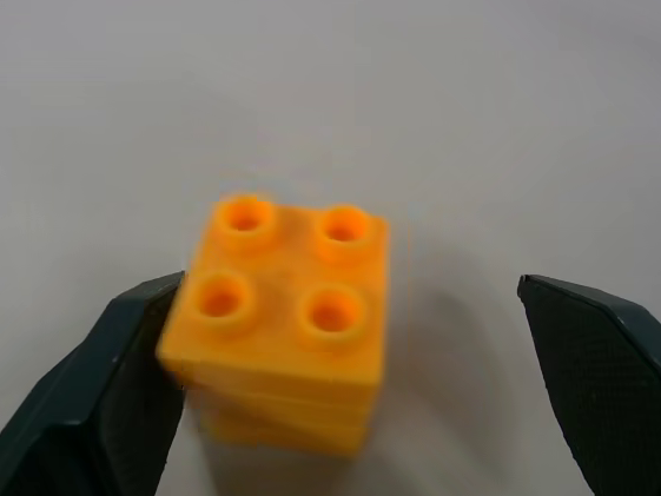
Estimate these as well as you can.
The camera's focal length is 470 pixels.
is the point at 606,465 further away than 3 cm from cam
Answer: yes
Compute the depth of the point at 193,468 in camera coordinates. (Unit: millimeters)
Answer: I'd say 87 mm.
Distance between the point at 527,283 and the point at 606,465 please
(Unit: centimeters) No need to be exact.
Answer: Roughly 4 cm in a straight line.
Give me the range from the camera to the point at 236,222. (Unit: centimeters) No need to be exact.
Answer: Approximately 9 cm.
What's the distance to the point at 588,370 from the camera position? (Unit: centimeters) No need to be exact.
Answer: 7 cm.
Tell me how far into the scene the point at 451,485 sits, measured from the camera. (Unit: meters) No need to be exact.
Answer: It's roughly 0.09 m from the lens.
